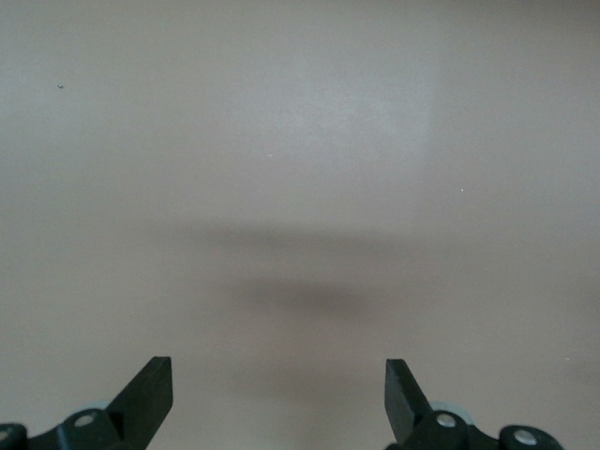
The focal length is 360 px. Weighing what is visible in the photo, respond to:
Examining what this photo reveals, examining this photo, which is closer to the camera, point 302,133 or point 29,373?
point 302,133

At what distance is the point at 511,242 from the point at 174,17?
0.562m

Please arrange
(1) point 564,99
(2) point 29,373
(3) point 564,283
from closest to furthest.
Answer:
(1) point 564,99 → (3) point 564,283 → (2) point 29,373

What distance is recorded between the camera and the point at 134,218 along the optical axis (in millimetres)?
537

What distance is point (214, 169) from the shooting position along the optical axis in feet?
1.702

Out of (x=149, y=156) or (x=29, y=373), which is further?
(x=29, y=373)

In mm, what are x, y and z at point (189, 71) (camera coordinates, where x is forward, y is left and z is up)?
(497, 156, 216)

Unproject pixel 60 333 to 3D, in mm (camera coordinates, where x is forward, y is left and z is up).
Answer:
(574, 387, -166)

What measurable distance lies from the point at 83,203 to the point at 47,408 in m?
0.355

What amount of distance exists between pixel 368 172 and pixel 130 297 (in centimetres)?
40.6

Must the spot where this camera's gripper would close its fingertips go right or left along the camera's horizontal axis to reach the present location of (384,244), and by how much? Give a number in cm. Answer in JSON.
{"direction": "right", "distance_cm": 12.9}

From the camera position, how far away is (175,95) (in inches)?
19.81

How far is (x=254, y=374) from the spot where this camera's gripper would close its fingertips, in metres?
0.444

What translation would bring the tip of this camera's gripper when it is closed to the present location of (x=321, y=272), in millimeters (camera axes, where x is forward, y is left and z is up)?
(373, -37, -2)

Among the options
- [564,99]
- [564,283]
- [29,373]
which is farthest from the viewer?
[29,373]

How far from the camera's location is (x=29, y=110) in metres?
0.516

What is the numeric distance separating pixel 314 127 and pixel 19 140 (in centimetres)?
42.9

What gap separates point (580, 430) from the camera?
0.562m

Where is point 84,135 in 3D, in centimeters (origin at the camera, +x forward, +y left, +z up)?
(51.9, 31.4, 13.5)

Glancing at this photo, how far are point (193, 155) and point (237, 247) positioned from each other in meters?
0.147

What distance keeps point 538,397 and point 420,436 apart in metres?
0.600

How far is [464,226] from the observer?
516mm

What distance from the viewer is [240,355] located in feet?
1.857

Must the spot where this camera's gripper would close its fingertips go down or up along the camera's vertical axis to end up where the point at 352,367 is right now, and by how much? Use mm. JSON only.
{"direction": "down", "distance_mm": 153}

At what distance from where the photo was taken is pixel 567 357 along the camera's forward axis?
54.3 centimetres

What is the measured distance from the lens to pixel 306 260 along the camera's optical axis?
0.535 m
